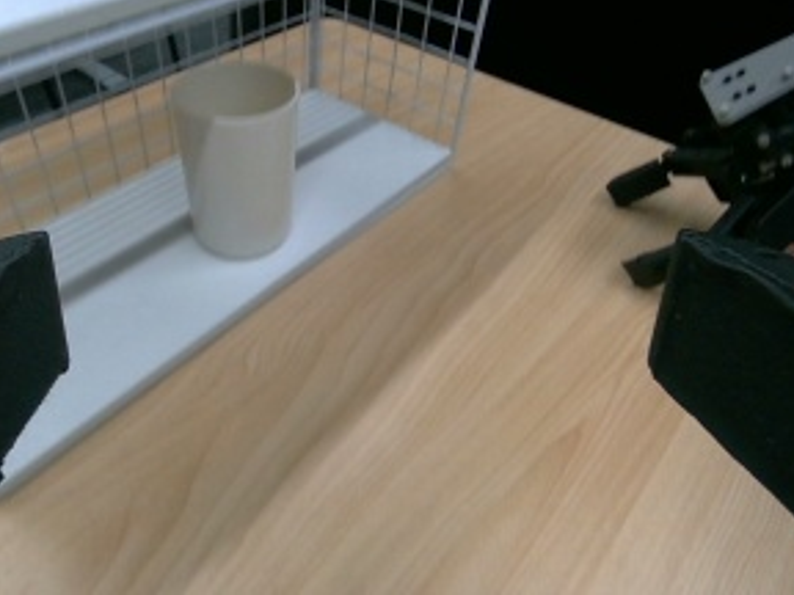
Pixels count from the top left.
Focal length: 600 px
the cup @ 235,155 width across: 0.062 meters
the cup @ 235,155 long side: 0.117 meters
